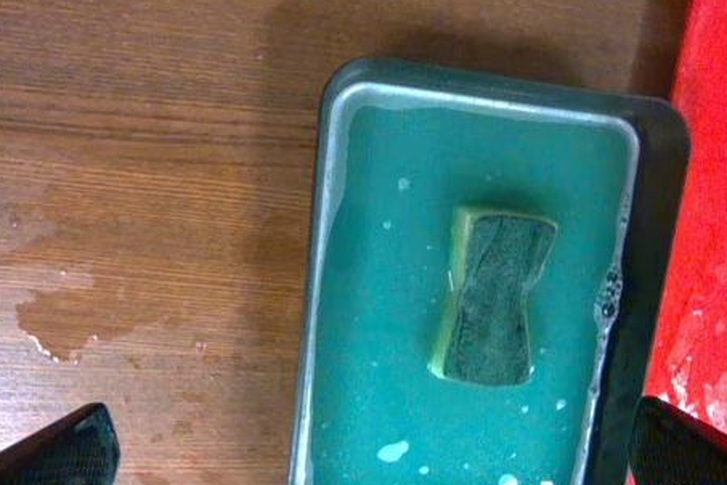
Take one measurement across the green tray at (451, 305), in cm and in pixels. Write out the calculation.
True size ≈ 19.3 cm
Edges: (306, 293), (655, 324)
Size in the image = sqrt((655 - 306)^2 + (324 - 293)^2) = 350 px
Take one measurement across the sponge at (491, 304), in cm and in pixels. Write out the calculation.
True size ≈ 9.6 cm
Edges: (477, 384), (508, 209)
Size in the image = sqrt((508 - 477)^2 + (384 - 209)^2) = 178 px
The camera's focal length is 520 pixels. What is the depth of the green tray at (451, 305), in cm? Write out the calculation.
Depth = focal length * true size / size in the image = 520 * 19.3 / 350 = 28.7 cm
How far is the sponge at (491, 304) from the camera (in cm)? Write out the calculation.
Depth = focal length * true size / size in the image = 520 * 9.6 / 178 = 28.0 cm
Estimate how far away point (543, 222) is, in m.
0.276
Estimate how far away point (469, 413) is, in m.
0.303
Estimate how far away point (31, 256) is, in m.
0.266
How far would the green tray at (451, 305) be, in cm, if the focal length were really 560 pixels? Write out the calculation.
Depth = focal length * true size / size in the image = 560 * 19.3 / 350 = 30.9 cm
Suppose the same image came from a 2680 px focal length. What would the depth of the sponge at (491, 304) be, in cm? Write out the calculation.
Depth = focal length * true size / size in the image = 2680 * 9.6 / 178 = 144.5 cm
